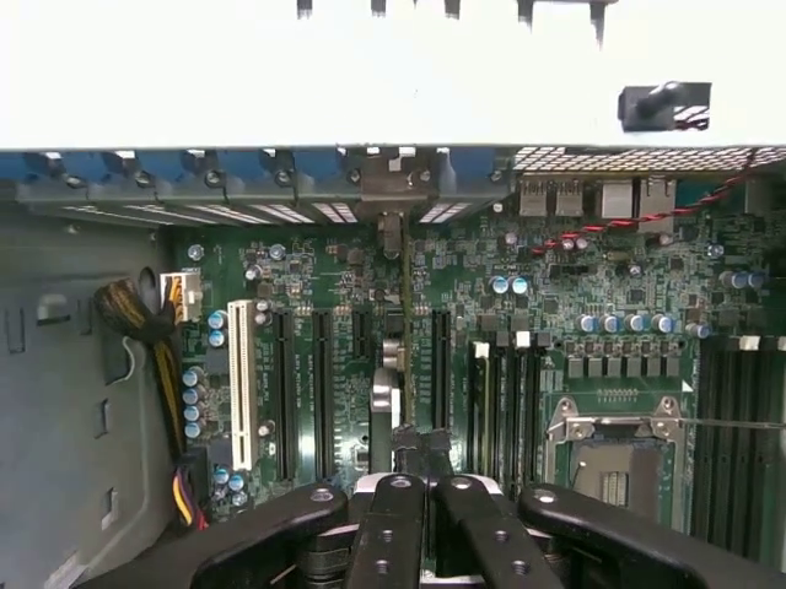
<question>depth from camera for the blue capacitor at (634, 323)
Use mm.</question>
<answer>About 247 mm.</answer>
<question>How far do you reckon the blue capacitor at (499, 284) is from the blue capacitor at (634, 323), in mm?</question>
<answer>About 73 mm.</answer>
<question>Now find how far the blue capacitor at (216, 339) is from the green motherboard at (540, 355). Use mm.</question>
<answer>About 165 mm.</answer>
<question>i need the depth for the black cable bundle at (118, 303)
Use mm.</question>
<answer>About 180 mm.</answer>
